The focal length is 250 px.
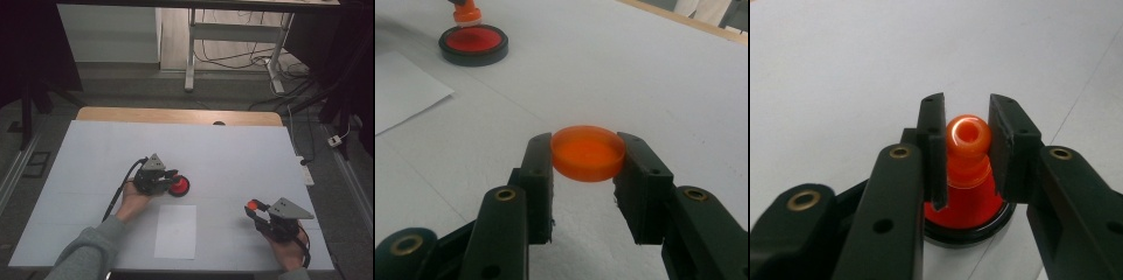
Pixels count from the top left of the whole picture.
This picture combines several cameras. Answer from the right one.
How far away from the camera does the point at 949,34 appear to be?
0.240 meters

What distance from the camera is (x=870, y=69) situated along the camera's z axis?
0.203 meters

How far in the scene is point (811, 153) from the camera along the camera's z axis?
156 mm

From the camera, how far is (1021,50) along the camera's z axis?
23.3 cm

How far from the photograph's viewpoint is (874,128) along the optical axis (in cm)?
16.9

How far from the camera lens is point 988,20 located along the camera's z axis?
260 mm

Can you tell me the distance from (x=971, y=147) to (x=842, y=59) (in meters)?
0.157

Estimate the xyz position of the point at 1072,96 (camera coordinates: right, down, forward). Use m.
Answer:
(0.111, -0.036, 0.200)

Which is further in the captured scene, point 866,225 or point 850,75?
point 850,75

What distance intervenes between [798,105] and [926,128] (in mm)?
132

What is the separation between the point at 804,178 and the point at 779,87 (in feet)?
0.266

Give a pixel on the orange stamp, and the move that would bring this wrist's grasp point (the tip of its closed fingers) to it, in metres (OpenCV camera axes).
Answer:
(968, 154), offset (0.002, 0.010, -0.007)

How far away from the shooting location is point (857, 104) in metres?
0.181

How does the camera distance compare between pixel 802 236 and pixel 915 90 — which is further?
pixel 915 90

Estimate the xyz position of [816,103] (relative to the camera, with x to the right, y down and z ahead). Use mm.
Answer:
(-82, -25, 179)

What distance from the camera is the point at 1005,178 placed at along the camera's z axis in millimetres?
84

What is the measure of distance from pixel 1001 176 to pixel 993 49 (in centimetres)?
17.4
